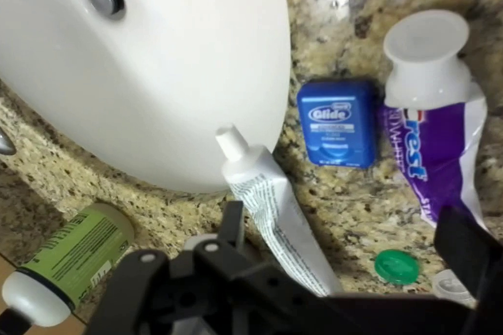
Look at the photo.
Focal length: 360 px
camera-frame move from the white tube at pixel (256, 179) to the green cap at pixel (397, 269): 10.6 cm right, 7.0 cm down and 3.7 cm forward
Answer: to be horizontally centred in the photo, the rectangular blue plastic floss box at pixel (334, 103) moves left.
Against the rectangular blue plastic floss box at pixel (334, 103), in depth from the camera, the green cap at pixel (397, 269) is farther.
